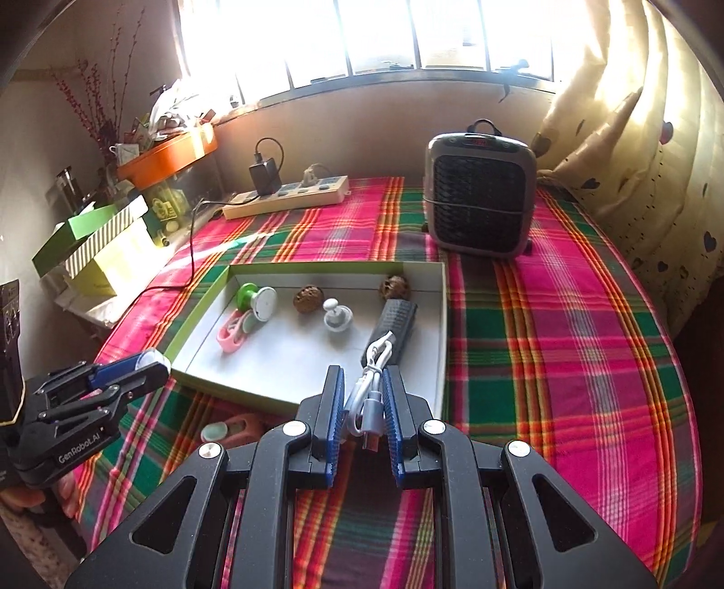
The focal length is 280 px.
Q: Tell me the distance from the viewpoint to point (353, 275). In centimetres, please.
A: 27.4 centimetres.
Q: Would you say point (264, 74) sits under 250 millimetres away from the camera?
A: No.
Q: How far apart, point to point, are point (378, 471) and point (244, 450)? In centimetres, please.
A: 12.0 centimetres.
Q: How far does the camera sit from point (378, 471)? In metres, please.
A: 0.161 metres.
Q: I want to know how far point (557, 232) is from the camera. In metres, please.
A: 0.314 metres.
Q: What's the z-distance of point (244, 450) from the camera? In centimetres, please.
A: 7.2 centimetres.
